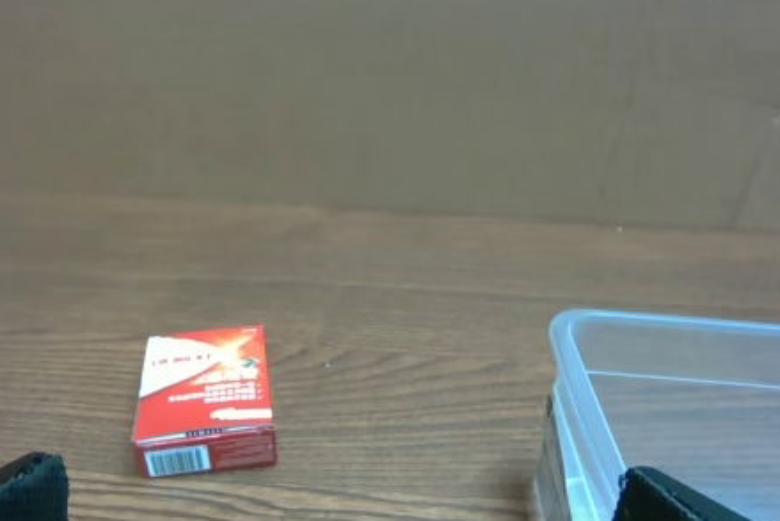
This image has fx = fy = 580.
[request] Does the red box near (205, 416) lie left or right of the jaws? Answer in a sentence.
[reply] Pretty sure it's left.
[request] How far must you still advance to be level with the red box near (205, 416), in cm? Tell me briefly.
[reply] The red box near (205, 416): 16.5 centimetres.
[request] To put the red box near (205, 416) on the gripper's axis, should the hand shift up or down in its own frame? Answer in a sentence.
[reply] Move down.
